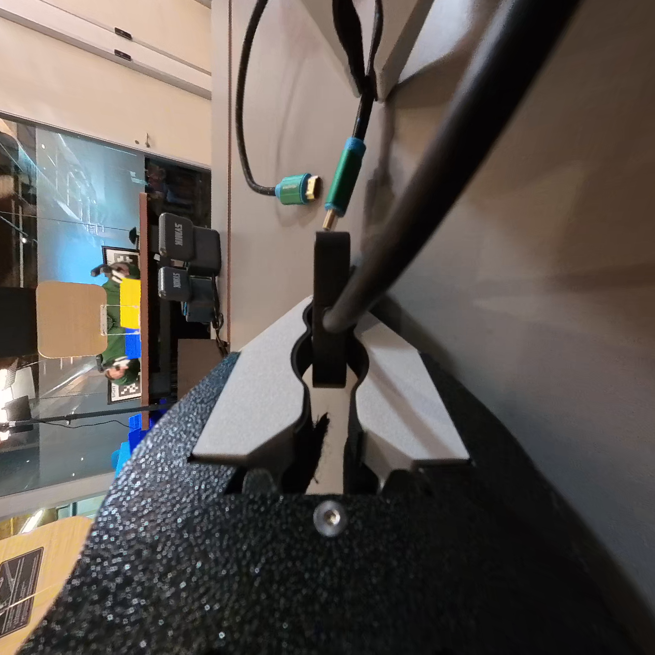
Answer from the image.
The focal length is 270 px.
### How far is the point at x=209, y=115 from where the picture was taken?
Options: 114 centimetres | 204 centimetres | 366 centimetres
366 centimetres

### Please report the distance between the lens and the point at x=332, y=575.
4 centimetres

### Is the point at x=42, y=79 nearer to the camera than the point at x=260, y=113, or the other way round?
Options: the point at x=42, y=79 | the point at x=260, y=113
the point at x=260, y=113

### Could you estimate how far the point at x=11, y=444 is from the camera?
Options: 290 centimetres | 453 centimetres
290 centimetres

